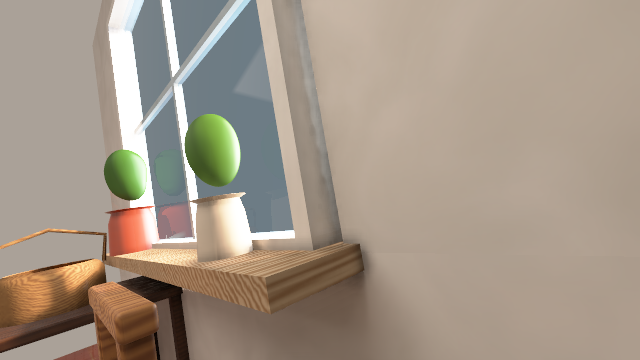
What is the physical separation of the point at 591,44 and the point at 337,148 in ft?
1.46

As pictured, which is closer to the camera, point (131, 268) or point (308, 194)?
point (308, 194)

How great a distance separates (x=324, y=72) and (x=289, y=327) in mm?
731

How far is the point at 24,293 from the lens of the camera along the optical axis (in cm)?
132.1

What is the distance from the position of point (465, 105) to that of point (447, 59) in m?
0.09

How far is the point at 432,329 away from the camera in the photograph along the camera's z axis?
543mm

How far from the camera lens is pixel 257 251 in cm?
81.0

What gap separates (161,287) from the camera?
1590 mm

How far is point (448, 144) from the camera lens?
1.628 ft

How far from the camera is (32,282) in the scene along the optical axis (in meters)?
1.34

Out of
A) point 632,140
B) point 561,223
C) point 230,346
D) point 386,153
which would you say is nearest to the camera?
point 632,140

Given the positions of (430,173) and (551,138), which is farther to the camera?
(430,173)

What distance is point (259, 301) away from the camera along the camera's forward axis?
1.643ft

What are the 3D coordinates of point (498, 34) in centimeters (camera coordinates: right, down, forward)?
(26.5, -21.6, 43.1)

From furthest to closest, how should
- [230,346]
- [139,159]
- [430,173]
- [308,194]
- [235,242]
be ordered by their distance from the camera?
[139,159], [230,346], [235,242], [308,194], [430,173]

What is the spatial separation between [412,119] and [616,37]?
271 mm

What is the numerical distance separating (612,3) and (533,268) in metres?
0.35

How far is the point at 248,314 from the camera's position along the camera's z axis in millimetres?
1057

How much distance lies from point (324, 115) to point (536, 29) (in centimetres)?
42.1

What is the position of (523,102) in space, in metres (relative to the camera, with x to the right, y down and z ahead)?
(0.291, -0.111, 0.416)

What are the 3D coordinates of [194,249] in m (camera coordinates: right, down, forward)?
(-0.514, 0.285, 1.192)

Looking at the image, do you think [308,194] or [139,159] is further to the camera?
[139,159]

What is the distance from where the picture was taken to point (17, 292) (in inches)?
51.83
